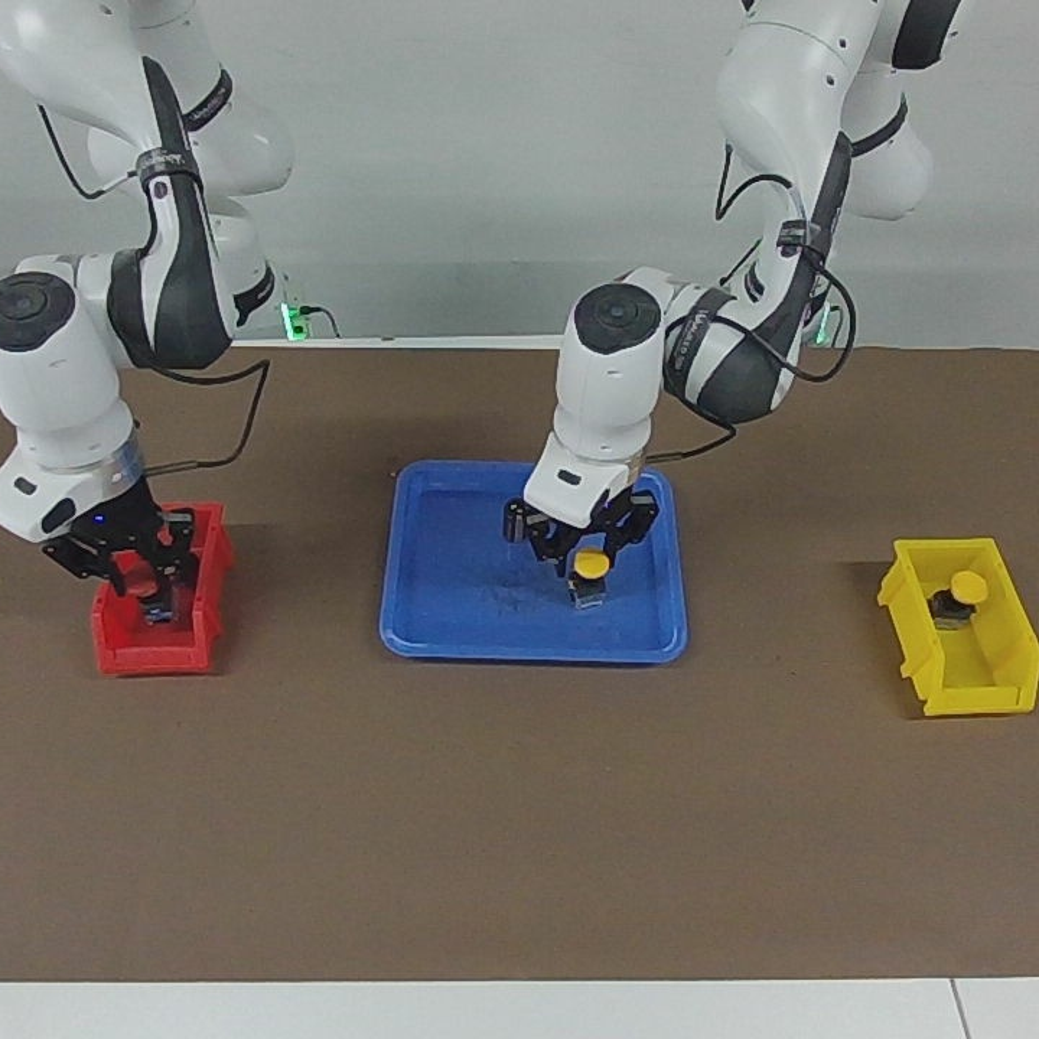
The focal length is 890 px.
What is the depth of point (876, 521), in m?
1.075
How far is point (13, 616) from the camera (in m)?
0.987
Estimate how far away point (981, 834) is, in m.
0.863
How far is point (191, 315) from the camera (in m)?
0.715
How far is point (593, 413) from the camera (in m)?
0.732
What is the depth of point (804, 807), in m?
0.880
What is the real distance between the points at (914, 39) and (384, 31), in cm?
97.4
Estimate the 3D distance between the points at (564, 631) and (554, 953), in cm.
32.8
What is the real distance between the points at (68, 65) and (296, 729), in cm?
62.9
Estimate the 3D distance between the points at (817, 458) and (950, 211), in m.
1.033
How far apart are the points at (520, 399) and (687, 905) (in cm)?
65.1
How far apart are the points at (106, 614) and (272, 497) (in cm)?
24.8
